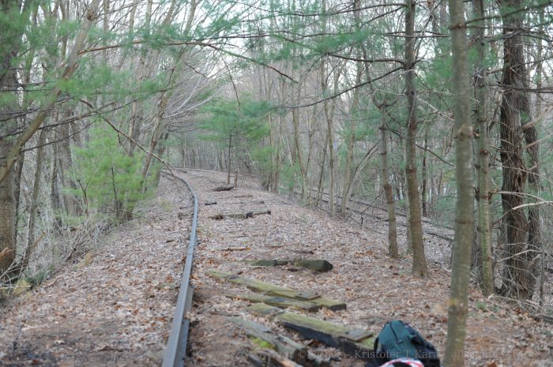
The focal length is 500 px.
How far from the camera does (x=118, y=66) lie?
46.2 feet

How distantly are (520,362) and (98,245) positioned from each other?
989 cm

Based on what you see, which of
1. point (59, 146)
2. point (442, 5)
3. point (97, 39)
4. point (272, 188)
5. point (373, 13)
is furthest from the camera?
point (272, 188)

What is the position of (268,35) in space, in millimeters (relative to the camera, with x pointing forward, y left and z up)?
(7434, 112, 2218)

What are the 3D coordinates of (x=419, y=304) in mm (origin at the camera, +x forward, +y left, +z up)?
(6613, -1895, -1606)

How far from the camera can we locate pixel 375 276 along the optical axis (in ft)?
27.1

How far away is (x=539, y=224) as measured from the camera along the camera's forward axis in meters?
8.99

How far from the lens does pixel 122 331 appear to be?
539cm

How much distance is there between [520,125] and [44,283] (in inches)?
353

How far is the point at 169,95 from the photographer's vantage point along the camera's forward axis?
1702cm

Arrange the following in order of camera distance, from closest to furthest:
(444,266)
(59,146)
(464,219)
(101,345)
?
(464,219) → (101,345) → (444,266) → (59,146)

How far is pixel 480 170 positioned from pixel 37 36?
22.6 ft

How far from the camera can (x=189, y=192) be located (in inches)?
885

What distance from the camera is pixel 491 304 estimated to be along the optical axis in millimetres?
7039

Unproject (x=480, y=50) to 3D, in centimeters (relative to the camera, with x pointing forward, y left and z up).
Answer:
(712, -292, 190)

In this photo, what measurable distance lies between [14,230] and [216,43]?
5691mm

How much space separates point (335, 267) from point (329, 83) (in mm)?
14137

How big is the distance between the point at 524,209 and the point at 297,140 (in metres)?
14.6

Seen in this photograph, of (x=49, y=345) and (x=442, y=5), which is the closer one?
(x=49, y=345)

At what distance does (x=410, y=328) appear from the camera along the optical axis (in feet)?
14.0

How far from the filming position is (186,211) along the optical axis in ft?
54.0

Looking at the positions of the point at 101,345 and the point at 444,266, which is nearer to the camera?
the point at 101,345

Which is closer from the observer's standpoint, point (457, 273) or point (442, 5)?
point (457, 273)
